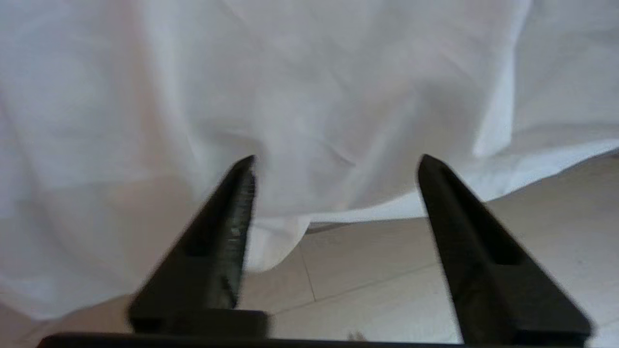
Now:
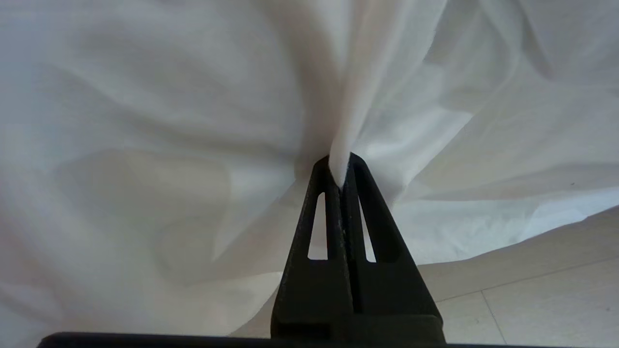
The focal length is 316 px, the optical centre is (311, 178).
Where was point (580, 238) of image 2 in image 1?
[551, 201]
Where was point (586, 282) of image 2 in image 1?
[557, 240]
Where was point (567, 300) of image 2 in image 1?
[542, 256]
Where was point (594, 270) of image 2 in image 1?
[563, 228]
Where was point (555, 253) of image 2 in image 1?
[531, 215]
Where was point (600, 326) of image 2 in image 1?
[570, 276]
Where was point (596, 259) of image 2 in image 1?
[565, 218]
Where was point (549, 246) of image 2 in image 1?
[525, 210]
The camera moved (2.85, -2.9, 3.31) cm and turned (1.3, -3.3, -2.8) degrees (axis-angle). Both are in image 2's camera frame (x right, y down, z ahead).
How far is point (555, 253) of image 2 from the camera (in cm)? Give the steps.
In image 1: (531, 215)
Lens distortion: small
Corrected for the turn = (531, 215) rotated by (-1.3, 3.3, 2.8) degrees = (558, 236)
Disparity in y = 236 - 253 = -17 px
Pixels from centre = 236 - 178 = 58 px
Depth = (focal length * move down - pixels from centre * move ahead) / disparity = (316 * (-2.9) - 58 * 3.31) / (-17) = (-916.4 - 191.98) / (-17) = -1108.38 / (-17) = 65.2 cm
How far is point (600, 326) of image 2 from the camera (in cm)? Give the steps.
In image 1: (570, 276)
Lens distortion: small
Corrected for the turn = (570, 276) rotated by (-1.3, 3.3, 2.8) degrees = (599, 303)
Disparity in y = 303 - 326 = -23 px
Pixels from centre = 303 - 178 = 125 px
Depth = (focal length * move down - pixels from centre * move ahead) / disparity = (316 * (-2.9) - 125 * 3.31) / (-23) = (-916.4 - 413.75) / (-23) = -1330.15 / (-23) = 57.8 cm
